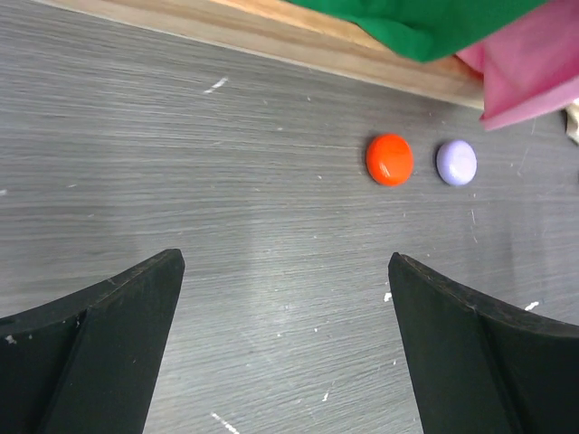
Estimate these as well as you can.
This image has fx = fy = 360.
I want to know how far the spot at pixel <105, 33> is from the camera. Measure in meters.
0.243 m.
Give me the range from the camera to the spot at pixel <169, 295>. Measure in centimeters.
13.4 cm.
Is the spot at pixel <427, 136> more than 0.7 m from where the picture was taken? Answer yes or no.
No.
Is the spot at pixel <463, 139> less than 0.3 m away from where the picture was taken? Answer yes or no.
No.
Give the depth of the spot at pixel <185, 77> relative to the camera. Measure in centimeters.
26.5 cm.
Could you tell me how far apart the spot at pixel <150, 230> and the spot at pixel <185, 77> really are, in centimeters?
11.7 cm.
